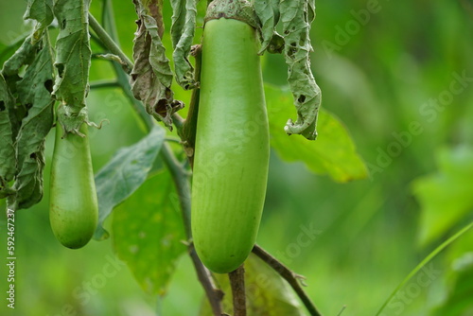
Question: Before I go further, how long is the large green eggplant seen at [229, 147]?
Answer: 17.5 centimetres.

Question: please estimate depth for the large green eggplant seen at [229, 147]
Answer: 70.4 centimetres.

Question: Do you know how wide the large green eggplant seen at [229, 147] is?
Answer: 5.0 centimetres.

